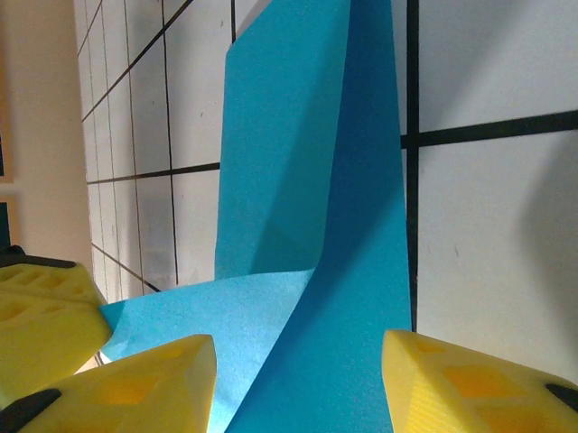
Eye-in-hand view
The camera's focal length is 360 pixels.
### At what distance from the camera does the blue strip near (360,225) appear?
11.5cm

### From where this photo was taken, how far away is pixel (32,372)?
11.3cm

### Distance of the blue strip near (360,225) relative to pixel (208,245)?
12.7cm

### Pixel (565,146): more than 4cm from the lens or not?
yes

